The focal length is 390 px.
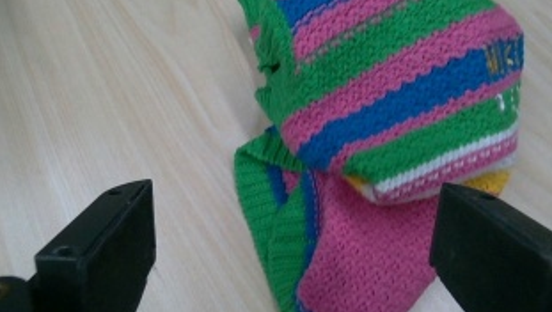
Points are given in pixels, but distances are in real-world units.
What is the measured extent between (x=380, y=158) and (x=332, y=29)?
0.055m

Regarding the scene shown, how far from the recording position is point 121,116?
213 mm

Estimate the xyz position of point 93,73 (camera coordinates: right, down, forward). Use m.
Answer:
(-0.109, -0.049, 0.225)

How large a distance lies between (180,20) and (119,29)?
0.125 ft

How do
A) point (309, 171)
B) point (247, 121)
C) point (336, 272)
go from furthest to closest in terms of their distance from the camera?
1. point (247, 121)
2. point (309, 171)
3. point (336, 272)

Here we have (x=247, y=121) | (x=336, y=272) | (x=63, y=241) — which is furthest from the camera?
(x=247, y=121)

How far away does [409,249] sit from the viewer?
160 millimetres

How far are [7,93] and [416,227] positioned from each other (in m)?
0.237

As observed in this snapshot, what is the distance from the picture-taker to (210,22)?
0.776ft

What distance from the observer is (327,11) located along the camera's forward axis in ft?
0.521

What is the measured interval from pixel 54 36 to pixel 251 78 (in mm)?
131

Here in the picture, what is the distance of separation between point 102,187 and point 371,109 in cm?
14.0

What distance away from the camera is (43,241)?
18.6 cm

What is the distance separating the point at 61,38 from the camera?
237 millimetres

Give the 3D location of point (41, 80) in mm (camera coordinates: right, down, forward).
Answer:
(-141, -45, 225)

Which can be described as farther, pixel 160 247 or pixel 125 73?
pixel 125 73

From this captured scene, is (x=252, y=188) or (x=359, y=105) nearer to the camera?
(x=359, y=105)

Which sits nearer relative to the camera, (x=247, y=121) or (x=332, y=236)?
(x=332, y=236)

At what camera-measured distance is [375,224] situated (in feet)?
0.532

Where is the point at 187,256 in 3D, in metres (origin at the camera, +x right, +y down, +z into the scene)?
(-0.043, 0.048, 0.182)

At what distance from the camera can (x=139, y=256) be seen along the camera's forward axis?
0.083 m

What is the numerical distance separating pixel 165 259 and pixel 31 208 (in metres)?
0.080

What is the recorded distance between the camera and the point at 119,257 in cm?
7.3
